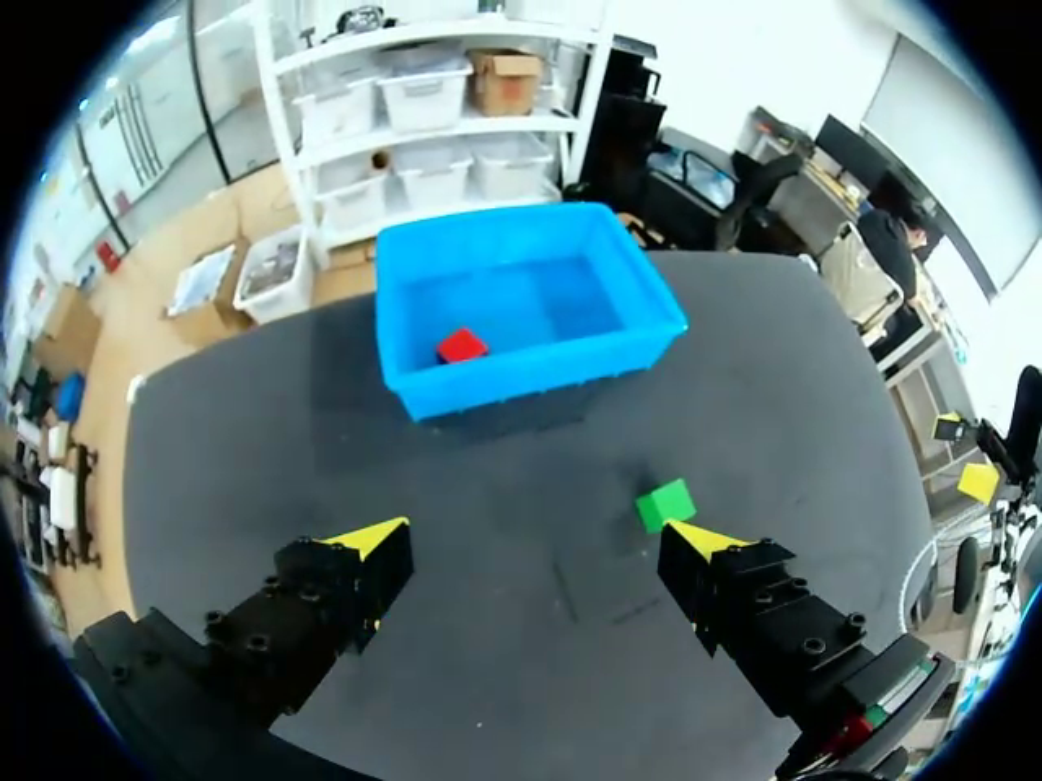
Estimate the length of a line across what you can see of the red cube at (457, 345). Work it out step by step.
Real size: about 3.4 cm
Opposite edges: (437, 350), (480, 341)
Size in pixels = sqrt((480 - 437)^2 + (350 - 341)^2) = 44 px
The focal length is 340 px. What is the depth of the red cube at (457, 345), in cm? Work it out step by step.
Distance from the camera = focal length * real size / size in pixels = 340 * 3.4 / 44 = 26.3 cm
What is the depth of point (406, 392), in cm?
21.7
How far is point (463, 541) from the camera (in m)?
0.226
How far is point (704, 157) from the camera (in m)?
1.057
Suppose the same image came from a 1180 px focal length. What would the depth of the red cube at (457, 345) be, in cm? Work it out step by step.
Distance from the camera = focal length * real size / size in pixels = 1180 * 3.4 / 44 = 91.2 cm
